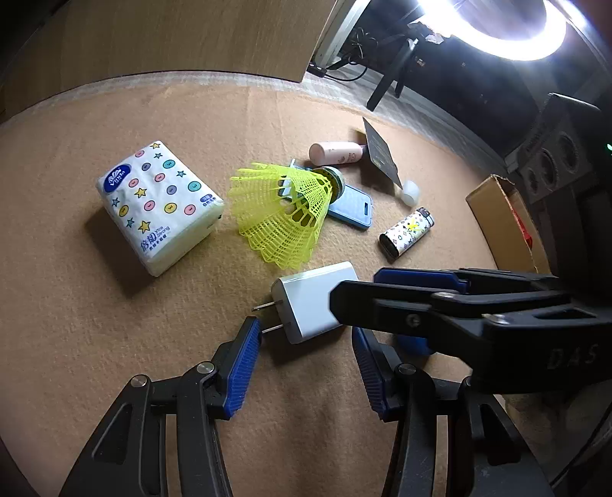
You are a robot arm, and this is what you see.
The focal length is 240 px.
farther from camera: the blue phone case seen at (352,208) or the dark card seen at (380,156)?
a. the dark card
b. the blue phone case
a. the dark card
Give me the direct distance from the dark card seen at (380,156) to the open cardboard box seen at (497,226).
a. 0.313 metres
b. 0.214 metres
b. 0.214 metres
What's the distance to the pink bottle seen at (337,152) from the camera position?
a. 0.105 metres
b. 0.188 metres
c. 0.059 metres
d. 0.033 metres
b. 0.188 metres
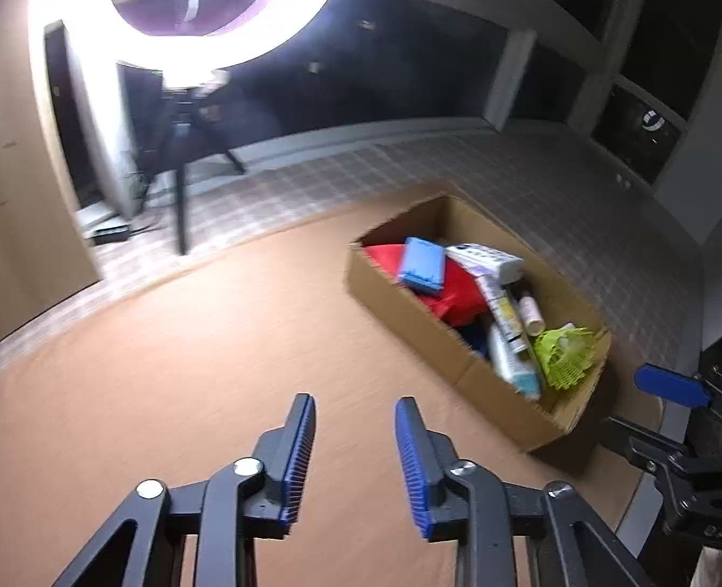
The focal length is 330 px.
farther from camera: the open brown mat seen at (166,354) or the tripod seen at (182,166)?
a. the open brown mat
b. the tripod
b. the tripod
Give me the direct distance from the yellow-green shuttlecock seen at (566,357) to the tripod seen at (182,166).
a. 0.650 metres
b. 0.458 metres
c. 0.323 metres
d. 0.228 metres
b. 0.458 metres
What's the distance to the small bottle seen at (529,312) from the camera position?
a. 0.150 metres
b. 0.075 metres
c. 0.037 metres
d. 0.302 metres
d. 0.302 metres
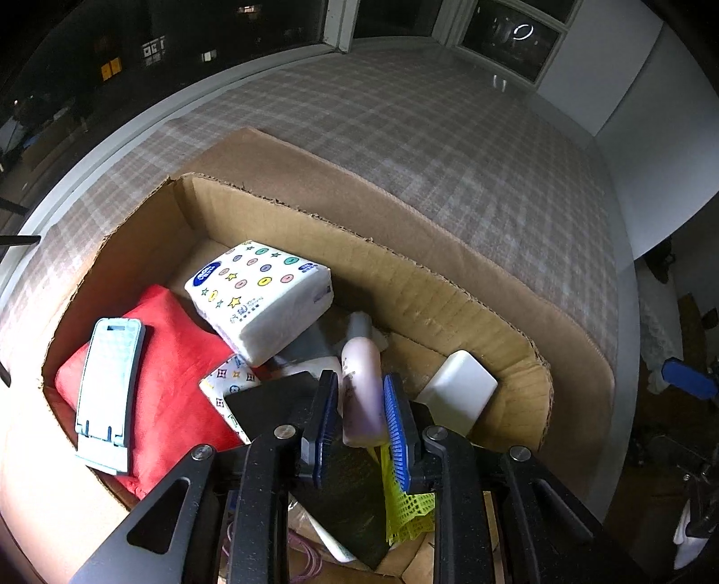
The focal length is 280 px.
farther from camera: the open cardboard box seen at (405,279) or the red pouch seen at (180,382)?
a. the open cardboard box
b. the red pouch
a. the open cardboard box
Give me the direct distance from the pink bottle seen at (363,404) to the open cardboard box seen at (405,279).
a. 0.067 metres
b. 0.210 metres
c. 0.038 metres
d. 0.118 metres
a. 0.067 metres
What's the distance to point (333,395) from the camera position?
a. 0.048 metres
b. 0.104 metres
b. 0.104 metres
